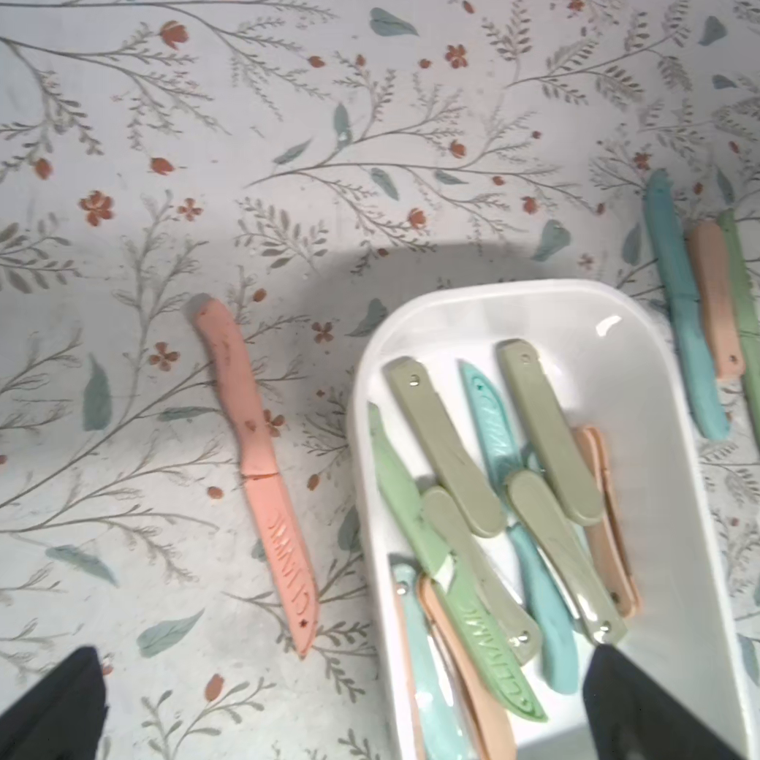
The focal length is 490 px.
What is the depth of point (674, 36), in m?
0.357
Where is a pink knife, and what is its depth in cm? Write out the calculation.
Position in the image: (256, 470)
Edges: (205, 294), (314, 641)
Size in pixels = √((314 - 205)² + (641 - 294)²) = 364 px
Real size ≈ 17.0 cm
Depth = focal length × real size / size in pixels = 490 × 17.0 / 364 = 22.9 cm
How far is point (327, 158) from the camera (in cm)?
28.3
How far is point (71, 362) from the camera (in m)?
0.238
